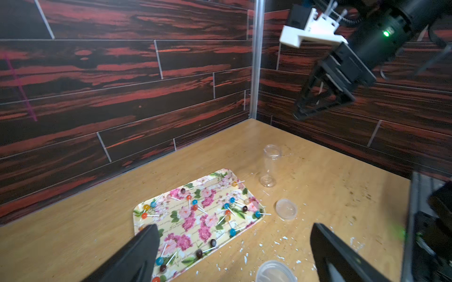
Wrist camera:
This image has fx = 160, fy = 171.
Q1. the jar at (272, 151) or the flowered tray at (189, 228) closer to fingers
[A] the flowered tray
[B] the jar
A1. [A]

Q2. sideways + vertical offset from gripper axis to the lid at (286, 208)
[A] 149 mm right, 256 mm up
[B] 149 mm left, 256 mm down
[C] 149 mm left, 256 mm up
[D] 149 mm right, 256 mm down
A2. [D]

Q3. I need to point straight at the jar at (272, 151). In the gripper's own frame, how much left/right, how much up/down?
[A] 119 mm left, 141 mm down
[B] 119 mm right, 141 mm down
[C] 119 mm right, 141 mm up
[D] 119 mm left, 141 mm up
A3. [B]

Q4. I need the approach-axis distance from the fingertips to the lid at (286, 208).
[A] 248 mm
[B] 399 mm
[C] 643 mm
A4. [A]

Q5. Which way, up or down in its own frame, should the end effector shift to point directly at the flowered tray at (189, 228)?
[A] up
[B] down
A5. [B]

